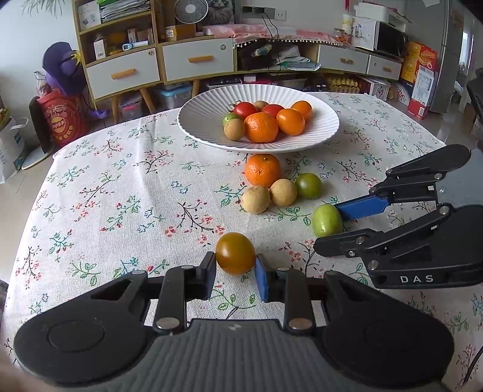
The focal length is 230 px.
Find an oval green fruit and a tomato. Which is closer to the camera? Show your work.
Oval green fruit: pixel (326, 219), depth ≈ 17.3 cm
Tomato: pixel (235, 251), depth ≈ 15.1 cm
Comparison: 15.1 < 17.3
Answer: tomato
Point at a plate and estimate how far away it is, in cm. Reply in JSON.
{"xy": [200, 116], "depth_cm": 28.8}
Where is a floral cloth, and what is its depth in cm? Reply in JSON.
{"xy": [136, 195], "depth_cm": 22.9}
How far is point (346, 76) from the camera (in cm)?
128.4
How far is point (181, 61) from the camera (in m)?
0.921
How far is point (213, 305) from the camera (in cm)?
15.1
